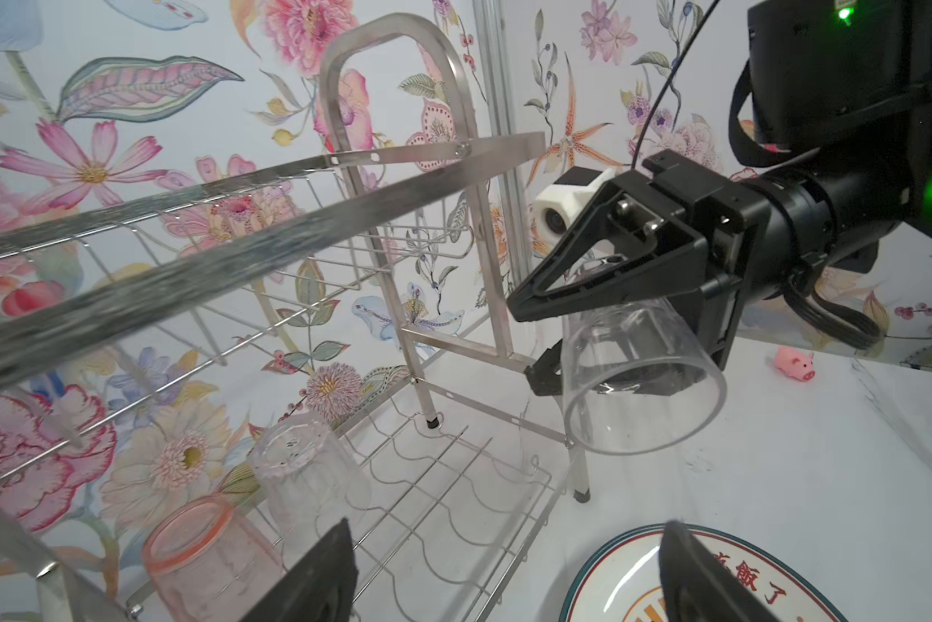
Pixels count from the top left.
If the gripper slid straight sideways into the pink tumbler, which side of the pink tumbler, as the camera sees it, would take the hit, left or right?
right
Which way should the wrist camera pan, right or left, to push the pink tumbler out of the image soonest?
right
